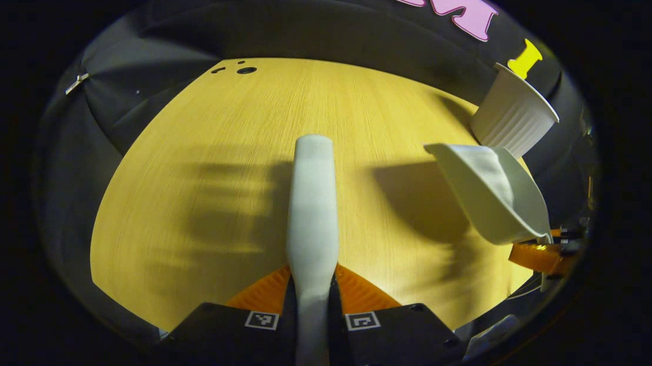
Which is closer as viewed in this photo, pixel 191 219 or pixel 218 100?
pixel 191 219

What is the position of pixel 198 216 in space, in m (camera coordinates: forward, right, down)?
(0.183, -0.149, 0.046)

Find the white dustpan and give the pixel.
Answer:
[494, 192]

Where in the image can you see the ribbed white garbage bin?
[514,112]

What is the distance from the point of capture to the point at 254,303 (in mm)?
79

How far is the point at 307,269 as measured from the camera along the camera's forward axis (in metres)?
0.103

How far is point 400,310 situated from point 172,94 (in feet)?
2.794

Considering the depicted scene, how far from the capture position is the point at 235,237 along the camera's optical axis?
178mm

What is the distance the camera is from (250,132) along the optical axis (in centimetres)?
26.8

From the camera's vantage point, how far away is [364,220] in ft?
0.709

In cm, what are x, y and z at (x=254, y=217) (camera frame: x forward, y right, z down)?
(19.6, -7.9, 4.4)

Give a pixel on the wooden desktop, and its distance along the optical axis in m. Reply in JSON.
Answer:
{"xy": [198, 142], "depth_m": 0.245}

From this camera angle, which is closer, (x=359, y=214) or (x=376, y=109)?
(x=359, y=214)

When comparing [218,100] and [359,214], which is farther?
[218,100]

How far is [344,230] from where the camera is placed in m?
0.207

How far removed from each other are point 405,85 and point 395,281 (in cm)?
55.3

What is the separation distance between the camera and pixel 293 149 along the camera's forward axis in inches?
10.11

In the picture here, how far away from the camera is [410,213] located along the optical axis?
228 mm

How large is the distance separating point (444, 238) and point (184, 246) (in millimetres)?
326

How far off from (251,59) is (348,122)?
47.9 centimetres
